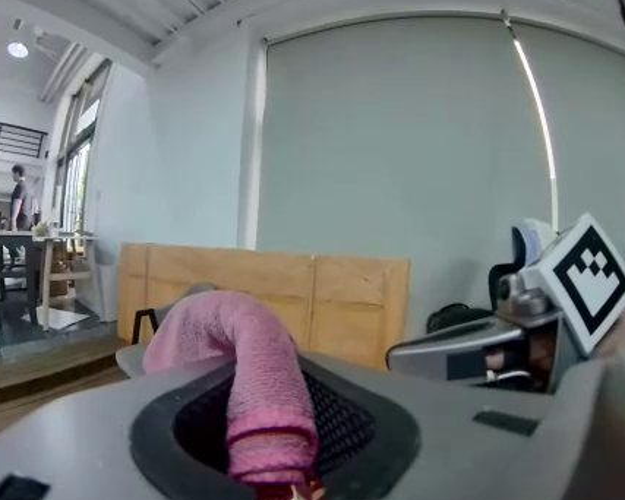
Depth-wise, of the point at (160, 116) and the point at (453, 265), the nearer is the point at (453, 265).
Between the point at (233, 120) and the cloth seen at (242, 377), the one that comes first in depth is the cloth seen at (242, 377).
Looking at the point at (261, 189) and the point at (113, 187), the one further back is the point at (113, 187).
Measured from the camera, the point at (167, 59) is 1.36 m away.
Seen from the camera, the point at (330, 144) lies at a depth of 1.21 m.
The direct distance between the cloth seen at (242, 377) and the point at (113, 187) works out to 2.56 m.
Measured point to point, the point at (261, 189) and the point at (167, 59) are 1.73 m apart.
